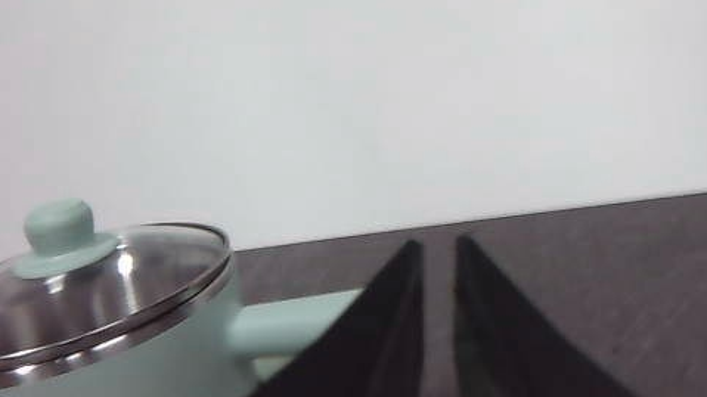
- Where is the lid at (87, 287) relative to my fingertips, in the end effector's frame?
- left by 0.166 meters, down by 0.126 meters, forward by 0.161 meters
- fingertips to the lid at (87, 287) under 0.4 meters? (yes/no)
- yes
